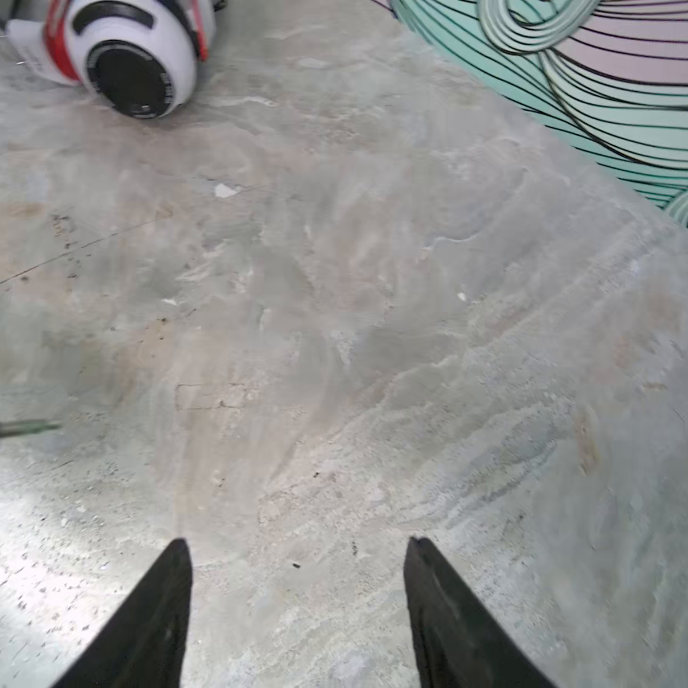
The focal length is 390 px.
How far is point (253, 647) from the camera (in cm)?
27.5
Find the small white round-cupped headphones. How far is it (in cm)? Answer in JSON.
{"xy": [124, 46], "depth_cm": 28.8}
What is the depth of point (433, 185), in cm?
40.8
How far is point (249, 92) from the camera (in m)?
0.397
